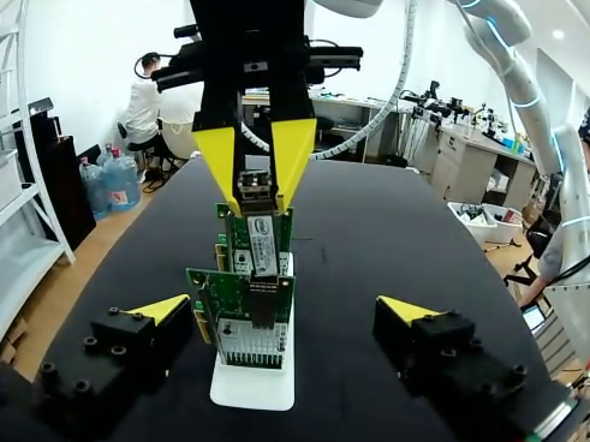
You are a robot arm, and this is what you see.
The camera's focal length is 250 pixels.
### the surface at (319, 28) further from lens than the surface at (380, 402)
Yes.

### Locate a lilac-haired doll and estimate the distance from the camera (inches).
I don't see the lilac-haired doll anywhere in the frame.

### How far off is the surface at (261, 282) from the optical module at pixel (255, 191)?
2.1 inches.

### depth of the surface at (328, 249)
15.8 inches.

